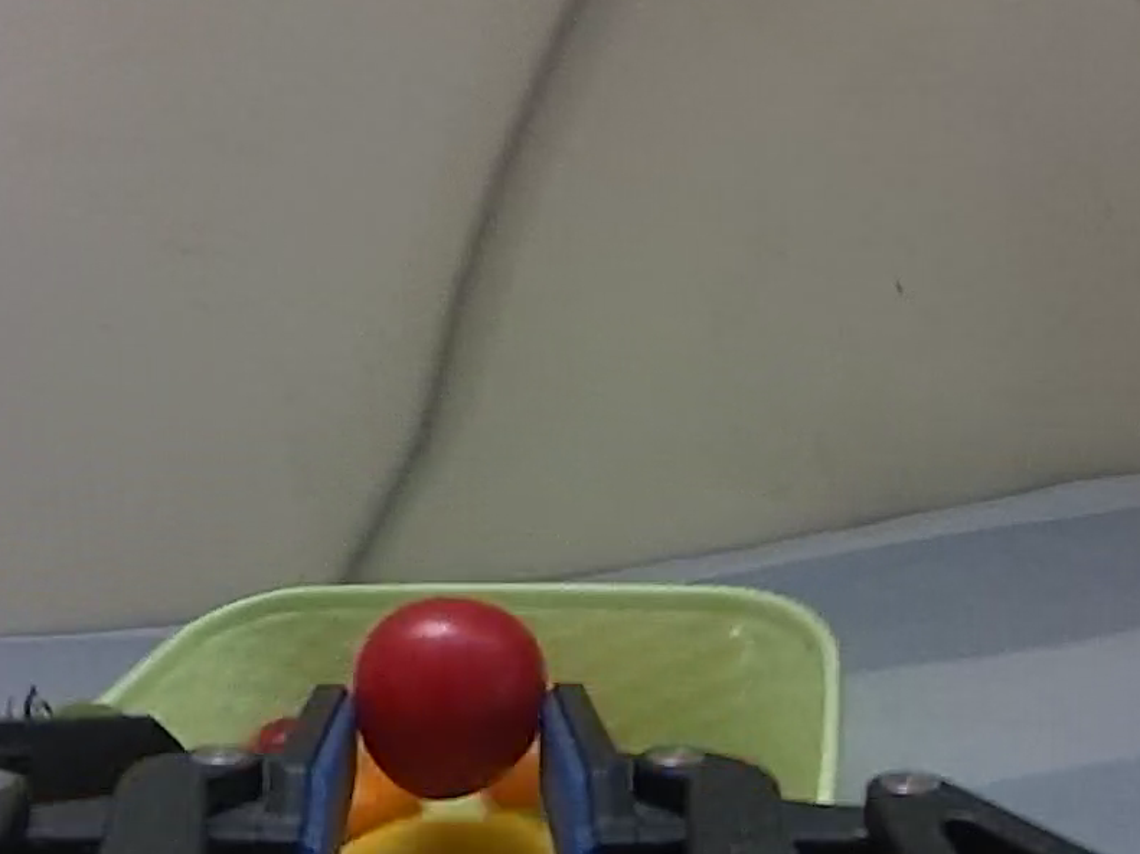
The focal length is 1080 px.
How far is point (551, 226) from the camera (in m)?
0.340
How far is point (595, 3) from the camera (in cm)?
30.8
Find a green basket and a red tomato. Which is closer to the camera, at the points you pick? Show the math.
Green basket: at (704, 666), depth ≈ 24.5 cm
Red tomato: at (448, 673), depth ≈ 13.0 cm
Comparison: 13.0 < 24.5
Closer to the camera: red tomato
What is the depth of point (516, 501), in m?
0.383
